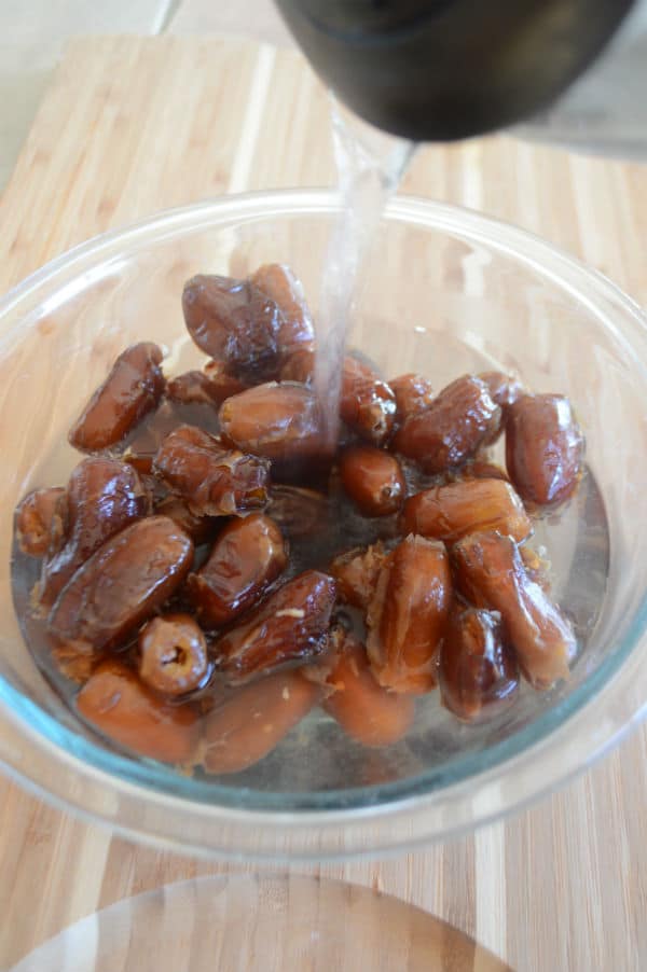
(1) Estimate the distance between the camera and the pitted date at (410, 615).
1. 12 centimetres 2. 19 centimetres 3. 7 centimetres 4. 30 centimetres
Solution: 4.
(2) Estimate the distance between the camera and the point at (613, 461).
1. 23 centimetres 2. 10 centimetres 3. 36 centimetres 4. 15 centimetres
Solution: 3.
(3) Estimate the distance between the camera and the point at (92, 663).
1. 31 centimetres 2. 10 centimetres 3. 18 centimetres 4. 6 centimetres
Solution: 1.
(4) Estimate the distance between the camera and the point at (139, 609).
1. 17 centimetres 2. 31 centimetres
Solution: 2.
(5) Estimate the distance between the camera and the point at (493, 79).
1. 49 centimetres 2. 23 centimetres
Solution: 2.
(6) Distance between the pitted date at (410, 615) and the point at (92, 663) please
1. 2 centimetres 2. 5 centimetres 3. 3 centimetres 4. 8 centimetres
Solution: 4.
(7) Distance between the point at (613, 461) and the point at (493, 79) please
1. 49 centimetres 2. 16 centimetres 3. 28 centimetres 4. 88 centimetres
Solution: 2.
